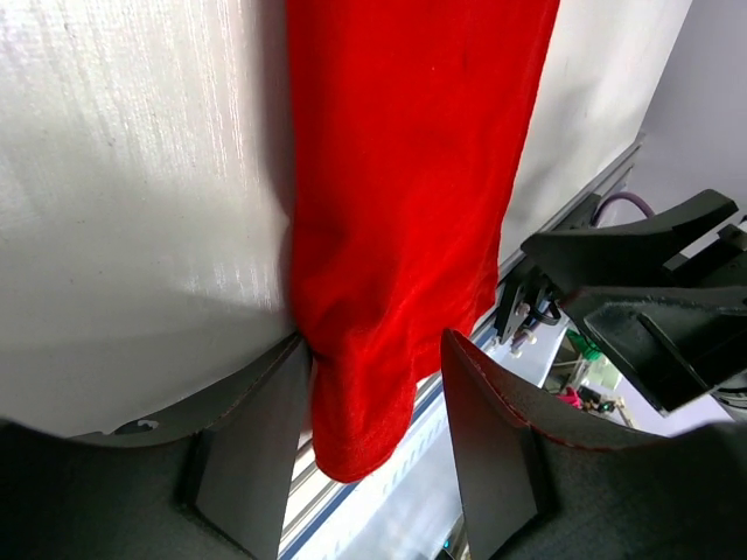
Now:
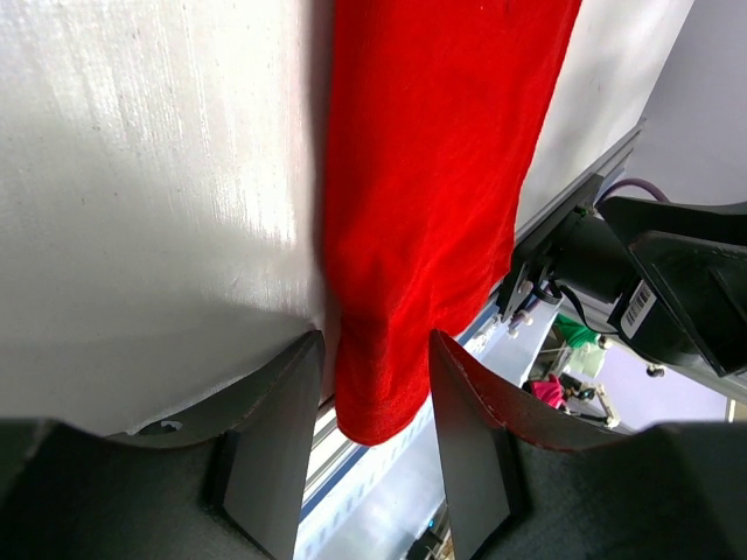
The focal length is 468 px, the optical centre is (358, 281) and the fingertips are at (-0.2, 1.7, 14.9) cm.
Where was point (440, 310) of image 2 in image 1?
[421, 346]
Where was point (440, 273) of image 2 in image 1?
[418, 309]
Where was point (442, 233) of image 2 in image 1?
[418, 271]
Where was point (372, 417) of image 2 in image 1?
[346, 452]
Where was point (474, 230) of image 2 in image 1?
[457, 263]
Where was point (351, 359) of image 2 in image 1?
[326, 394]
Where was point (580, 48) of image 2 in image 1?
[558, 84]
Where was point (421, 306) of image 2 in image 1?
[397, 342]
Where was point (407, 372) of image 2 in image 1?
[382, 407]
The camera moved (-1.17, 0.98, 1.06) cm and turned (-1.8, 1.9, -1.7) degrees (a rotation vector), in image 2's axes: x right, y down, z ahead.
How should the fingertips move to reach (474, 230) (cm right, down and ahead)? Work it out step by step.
Match in image 1: (457, 263)
Lens distortion: small
Without the rotation = (457, 263) rotated by (1.8, -1.9, 1.7) degrees = (442, 251)
Shift in x = 442 − 474 = -32 px
Pixels from centre = 442 − 358 = 84 px
Depth = (focal length × move right − pixels from centre × move ahead) / shift = (468 × (-1.17) − 84 × 1.06) / (-32) = (-547.56 − 89.04) / (-32) = -636.6 / (-32) = 19.9 cm
Right of the camera = (x − centre x) × depth / focal length = (474 − 358) × 19.9 / 468 = 4.9 cm
Down from the camera = (y − centre y) × depth / focal length = (230 − 281) × 19.9 / 468 = -2.2 cm
Offset = (right, down, depth) − fingertips = (4.9, -2.2, 19.9) − (-0.2, 1.7, 14.9) = (5.1, -3.9, 5.0) cm
Between the fingers? no
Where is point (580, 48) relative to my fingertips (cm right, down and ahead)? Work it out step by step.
Match in image 1: (558, 84)
Lens distortion: small
Without the rotation = (558, 84) rotated by (1.8, -1.9, 1.7) degrees = (548, 75)
Shift in x = 548 − 580 = -32 px
Pixels from centre = 548 − 358 = 190 px
Depth = (focal length × move right − pixels from centre × move ahead) / shift = (468 × (-1.17) − 190 × 1.06) / (-32) = (-547.56 − 201.4) / (-32) = -748.96 / (-32) = 23.4 cm
Right of the camera ≈ 11.3 cm
Down from the camera ≈ -11.7 cm
Offset = (right, down, depth) − fingertips = (11.3, -11.7, 23.4) − (-0.2, 1.7, 14.9) = (11.5, -13.4, 8.5) cm
Between the fingers? no
